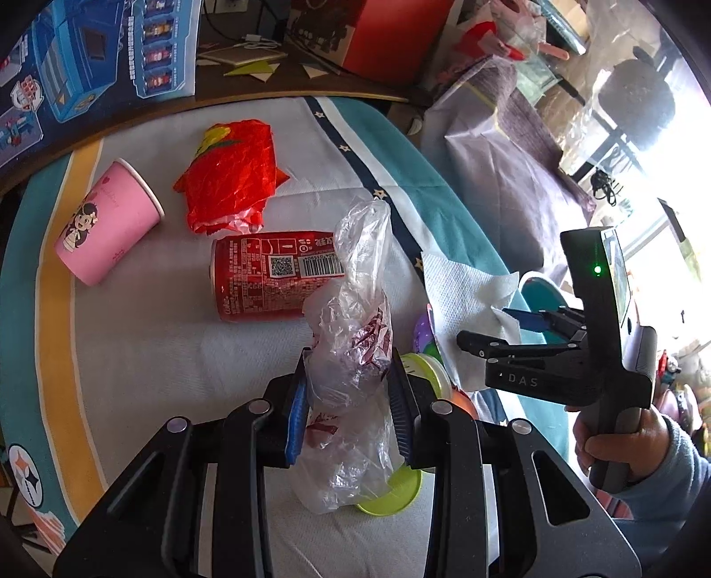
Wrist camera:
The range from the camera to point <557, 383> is 12 centimeters.
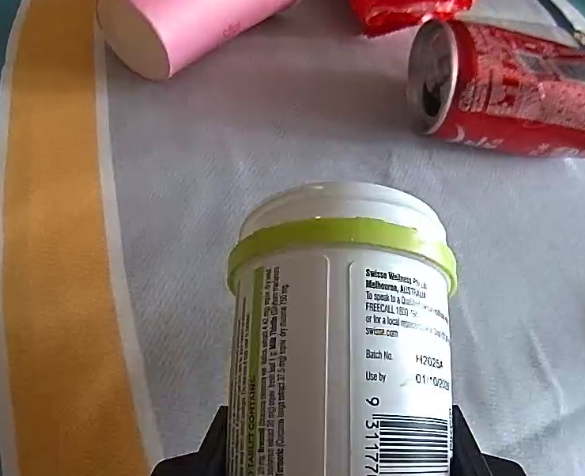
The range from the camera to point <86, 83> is 22 centimeters.
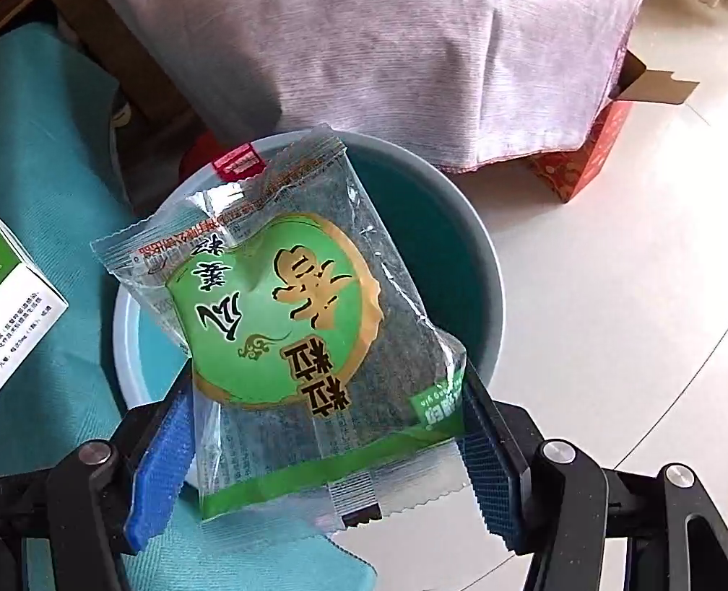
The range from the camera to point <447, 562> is 56 centimeters.
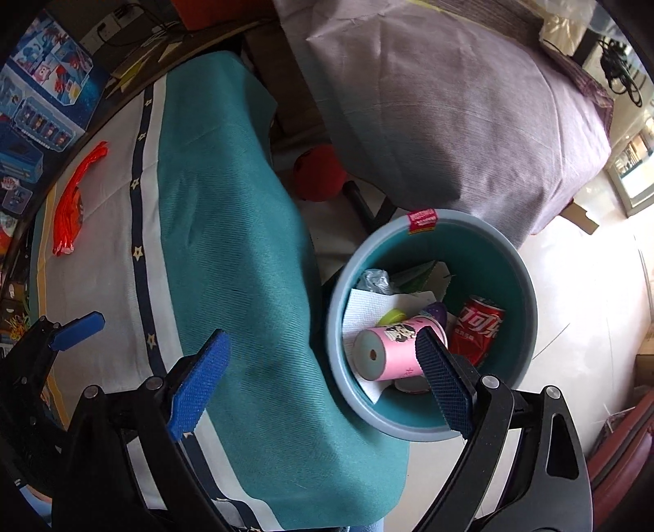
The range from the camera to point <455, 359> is 8 centimeters.
